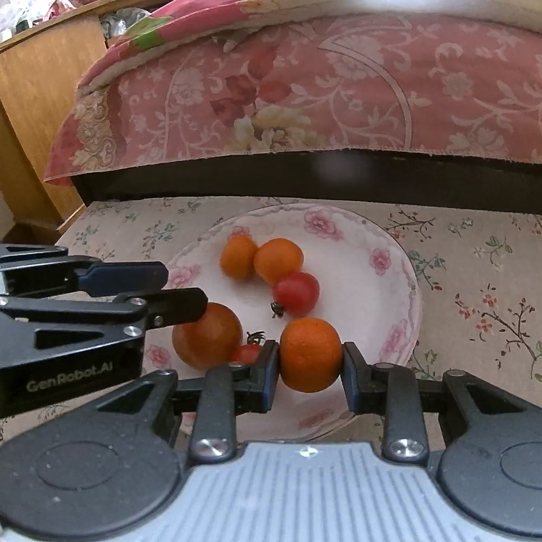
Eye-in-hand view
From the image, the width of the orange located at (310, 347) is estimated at 2.3 cm.
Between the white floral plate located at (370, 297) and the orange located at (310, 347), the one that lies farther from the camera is the white floral plate.
